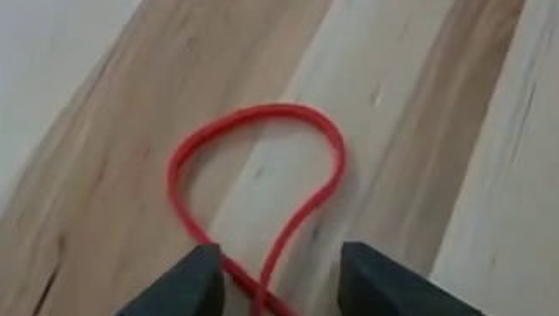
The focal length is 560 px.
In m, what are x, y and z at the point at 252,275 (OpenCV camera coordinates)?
(-0.005, 0.023, 0.108)

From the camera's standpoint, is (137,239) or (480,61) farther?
(480,61)

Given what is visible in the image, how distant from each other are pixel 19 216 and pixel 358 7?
92mm

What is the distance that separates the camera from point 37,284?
0.343 ft

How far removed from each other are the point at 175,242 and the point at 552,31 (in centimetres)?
10.2

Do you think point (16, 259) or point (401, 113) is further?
point (401, 113)

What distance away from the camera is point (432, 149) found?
0.123m

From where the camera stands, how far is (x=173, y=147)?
0.120 metres

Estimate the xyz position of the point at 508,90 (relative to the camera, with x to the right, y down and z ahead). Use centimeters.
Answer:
(5.1, -1.5, 13.0)

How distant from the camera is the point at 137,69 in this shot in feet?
0.420

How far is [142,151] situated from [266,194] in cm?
2.8

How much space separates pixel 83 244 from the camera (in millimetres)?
109

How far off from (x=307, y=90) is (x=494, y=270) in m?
0.054

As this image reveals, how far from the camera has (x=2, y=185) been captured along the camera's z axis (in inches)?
4.46

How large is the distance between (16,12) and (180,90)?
0.048 m

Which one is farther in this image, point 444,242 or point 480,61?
point 480,61

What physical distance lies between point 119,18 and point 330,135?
59 millimetres

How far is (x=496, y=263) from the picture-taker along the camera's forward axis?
0.367 ft

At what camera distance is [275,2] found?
139mm

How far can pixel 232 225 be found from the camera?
0.368 ft

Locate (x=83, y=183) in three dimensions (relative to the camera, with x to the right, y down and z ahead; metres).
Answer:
(-0.041, 0.005, 0.115)
